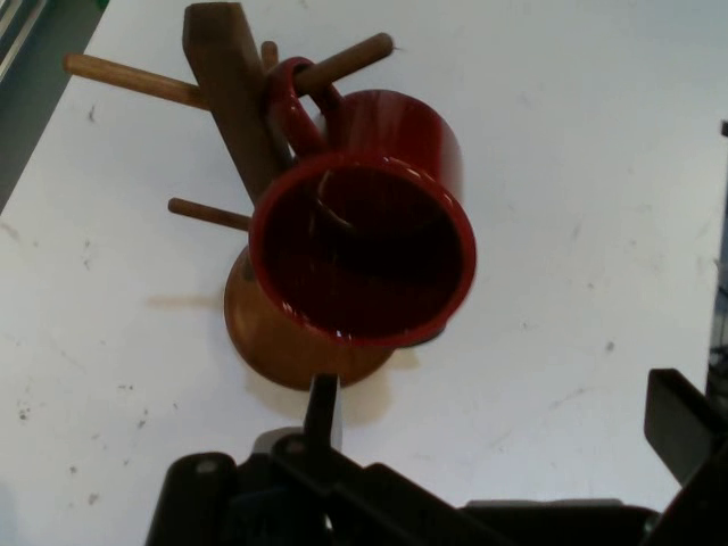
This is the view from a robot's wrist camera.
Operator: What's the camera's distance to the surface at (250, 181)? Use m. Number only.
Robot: 0.335
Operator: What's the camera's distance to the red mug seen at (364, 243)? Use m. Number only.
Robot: 0.380
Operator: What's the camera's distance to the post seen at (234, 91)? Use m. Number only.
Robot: 0.279
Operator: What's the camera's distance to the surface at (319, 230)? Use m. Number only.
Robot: 0.371
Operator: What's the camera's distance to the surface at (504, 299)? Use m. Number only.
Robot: 0.539
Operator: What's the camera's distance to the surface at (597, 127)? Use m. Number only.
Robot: 0.592
